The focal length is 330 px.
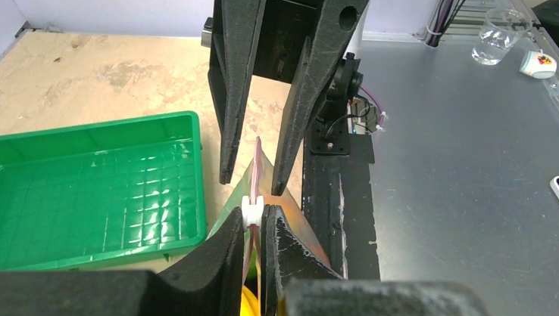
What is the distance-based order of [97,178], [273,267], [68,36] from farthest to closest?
1. [68,36]
2. [97,178]
3. [273,267]

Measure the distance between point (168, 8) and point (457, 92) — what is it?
0.694m

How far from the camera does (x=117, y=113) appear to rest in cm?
64.0

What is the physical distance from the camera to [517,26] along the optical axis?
713mm

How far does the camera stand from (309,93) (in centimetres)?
13.5

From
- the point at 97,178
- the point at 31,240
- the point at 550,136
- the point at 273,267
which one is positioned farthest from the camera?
the point at 550,136

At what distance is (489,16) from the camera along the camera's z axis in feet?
2.368

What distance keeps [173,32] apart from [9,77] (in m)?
0.377

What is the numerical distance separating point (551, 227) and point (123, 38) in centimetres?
94.3

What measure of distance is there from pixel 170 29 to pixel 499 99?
30.94 inches

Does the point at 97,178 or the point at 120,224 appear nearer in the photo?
the point at 120,224

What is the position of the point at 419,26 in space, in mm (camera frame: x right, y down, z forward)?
(337, -319, 782)

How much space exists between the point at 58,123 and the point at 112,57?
210 millimetres

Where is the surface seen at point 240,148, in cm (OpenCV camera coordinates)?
(-7.1, -1.7, 59.0)

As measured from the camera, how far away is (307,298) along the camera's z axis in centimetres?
3.1

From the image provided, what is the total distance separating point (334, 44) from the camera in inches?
5.26

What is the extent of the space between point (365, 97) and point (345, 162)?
17.4cm

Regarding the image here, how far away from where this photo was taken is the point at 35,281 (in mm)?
32

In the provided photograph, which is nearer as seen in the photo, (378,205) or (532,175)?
(378,205)

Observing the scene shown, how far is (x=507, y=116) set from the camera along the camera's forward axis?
2.097 feet

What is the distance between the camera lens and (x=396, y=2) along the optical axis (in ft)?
2.425

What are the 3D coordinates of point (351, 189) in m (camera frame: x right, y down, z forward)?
(0.119, 0.052, 0.536)

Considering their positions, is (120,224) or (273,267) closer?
(273,267)
